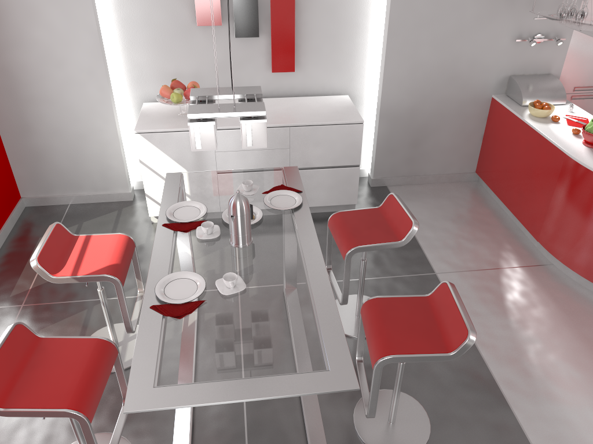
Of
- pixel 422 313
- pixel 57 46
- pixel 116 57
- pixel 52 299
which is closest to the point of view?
pixel 422 313

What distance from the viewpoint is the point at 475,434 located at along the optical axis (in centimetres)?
275

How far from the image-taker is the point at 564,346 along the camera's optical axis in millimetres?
3289

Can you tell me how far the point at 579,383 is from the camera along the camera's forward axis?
304 centimetres

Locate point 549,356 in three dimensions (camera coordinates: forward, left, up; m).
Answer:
(3.21, -1.59, -0.84)

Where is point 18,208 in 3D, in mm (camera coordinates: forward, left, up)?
(4508, 2443, 114)

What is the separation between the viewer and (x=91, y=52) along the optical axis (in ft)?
13.2

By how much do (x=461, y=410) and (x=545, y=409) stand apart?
18.6 inches

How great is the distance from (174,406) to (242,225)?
93 cm

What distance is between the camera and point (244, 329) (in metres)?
2.01

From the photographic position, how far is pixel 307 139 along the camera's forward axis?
4157 millimetres

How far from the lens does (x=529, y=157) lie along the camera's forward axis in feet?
13.6

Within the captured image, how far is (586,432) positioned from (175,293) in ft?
7.60

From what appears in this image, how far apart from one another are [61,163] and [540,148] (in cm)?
398

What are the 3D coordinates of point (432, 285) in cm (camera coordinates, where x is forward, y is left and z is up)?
(378, -100, -47)

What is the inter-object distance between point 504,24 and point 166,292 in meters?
3.70

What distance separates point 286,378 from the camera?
1.81 metres

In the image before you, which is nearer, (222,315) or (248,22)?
(222,315)

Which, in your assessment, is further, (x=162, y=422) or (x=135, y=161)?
(x=135, y=161)

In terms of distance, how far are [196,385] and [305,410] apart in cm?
120

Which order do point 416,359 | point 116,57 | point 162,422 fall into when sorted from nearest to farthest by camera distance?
point 416,359
point 162,422
point 116,57

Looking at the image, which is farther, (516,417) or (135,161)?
(135,161)

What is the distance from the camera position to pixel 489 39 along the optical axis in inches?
172
